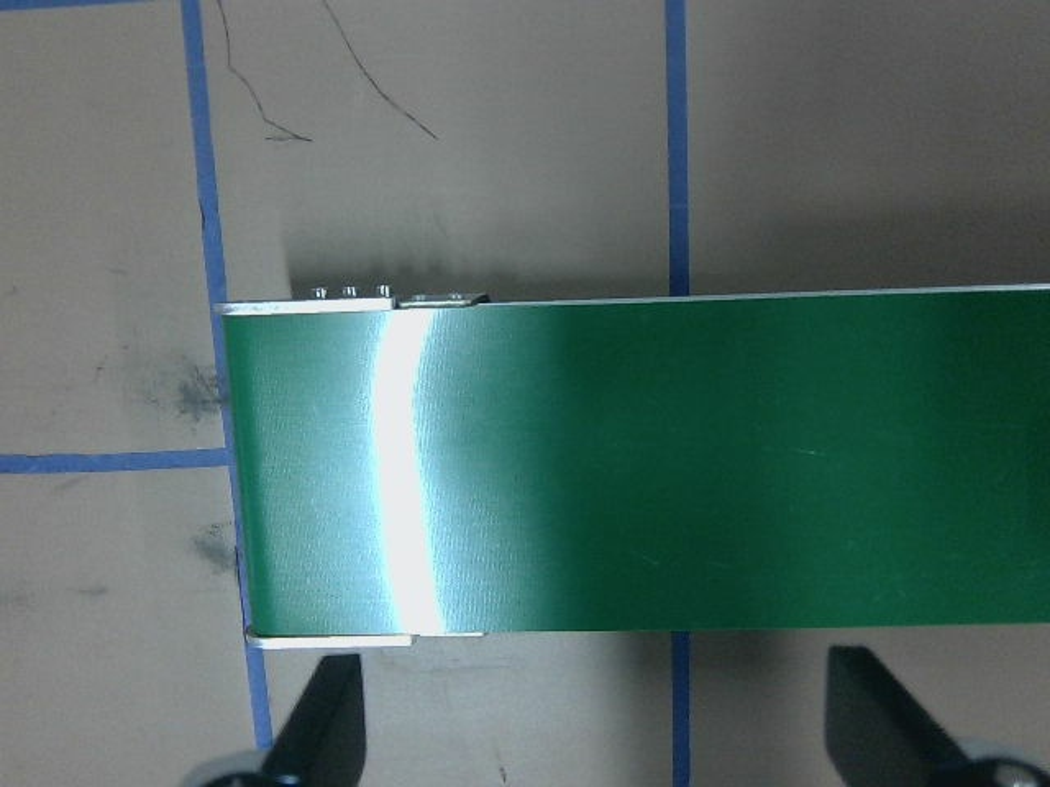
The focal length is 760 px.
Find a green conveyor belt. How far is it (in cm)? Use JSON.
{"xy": [817, 459], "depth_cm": 33.7}
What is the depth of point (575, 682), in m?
0.431
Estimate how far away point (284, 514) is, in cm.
34.8
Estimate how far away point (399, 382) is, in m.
0.339
